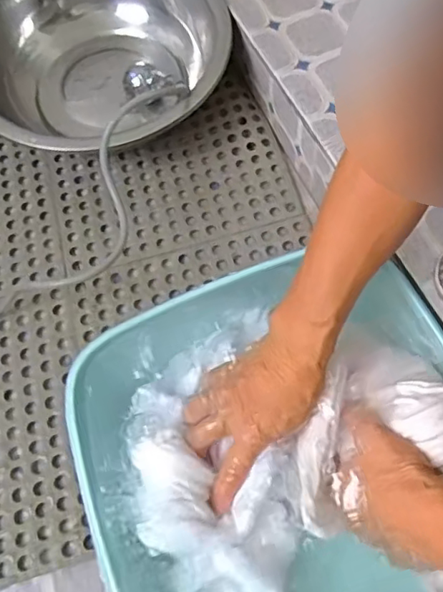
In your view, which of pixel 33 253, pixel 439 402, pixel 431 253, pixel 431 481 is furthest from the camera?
pixel 33 253

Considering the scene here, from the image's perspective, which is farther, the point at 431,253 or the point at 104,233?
the point at 104,233

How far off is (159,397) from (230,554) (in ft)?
0.451

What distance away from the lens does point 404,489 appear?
0.416 metres

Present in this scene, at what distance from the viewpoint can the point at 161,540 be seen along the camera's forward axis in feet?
1.523

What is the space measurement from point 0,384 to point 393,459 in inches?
16.38

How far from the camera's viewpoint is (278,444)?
19.19 inches

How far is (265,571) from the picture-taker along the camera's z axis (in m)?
0.452

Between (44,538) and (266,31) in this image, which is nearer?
(44,538)

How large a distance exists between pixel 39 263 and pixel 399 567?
489 millimetres

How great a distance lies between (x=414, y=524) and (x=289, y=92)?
0.448 m

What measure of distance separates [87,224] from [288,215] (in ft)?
0.807

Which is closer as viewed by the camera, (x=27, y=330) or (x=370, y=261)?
(x=370, y=261)

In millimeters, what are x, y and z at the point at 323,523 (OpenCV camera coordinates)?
(80, 172, 458)

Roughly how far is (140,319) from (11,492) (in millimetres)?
228

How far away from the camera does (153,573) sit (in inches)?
17.87

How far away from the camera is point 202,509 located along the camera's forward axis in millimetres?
483

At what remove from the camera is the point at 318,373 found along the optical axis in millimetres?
460

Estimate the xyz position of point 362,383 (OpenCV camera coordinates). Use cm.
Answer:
(12.1, 7.2, 48.9)

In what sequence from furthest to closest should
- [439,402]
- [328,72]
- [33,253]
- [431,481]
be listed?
[33,253] → [328,72] → [439,402] → [431,481]

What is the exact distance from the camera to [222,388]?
1.646 feet

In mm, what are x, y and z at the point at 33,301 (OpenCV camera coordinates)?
(-213, 2, 670)

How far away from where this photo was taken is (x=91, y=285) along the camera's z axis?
665 millimetres
